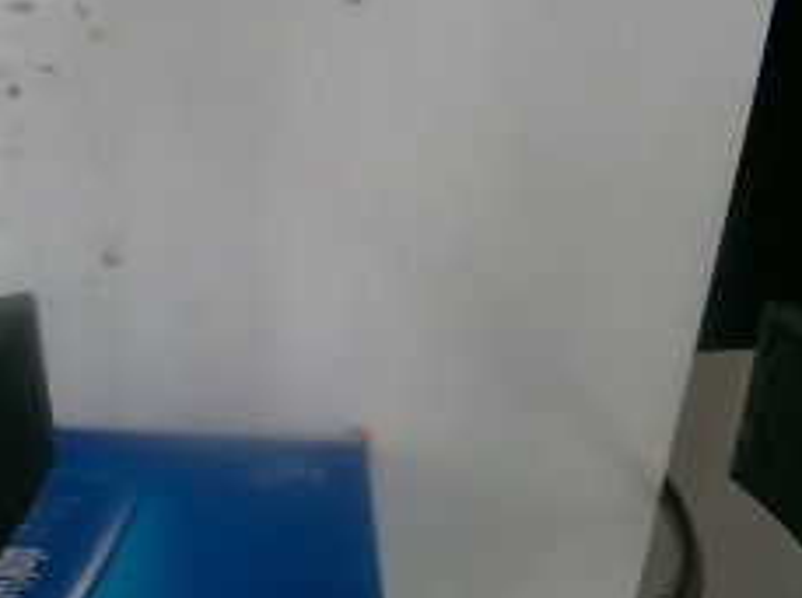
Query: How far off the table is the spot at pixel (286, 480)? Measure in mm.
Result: 35
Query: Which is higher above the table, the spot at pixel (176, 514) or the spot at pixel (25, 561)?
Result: spot at pixel (25, 561)
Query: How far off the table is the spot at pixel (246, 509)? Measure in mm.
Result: 57
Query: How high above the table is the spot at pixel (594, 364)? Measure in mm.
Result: 0
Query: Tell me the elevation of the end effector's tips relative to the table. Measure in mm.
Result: 204
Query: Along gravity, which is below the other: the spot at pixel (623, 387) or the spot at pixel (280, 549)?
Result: spot at pixel (623, 387)
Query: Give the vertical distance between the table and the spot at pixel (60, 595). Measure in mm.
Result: 111
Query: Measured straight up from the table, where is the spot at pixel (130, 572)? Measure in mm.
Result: 98
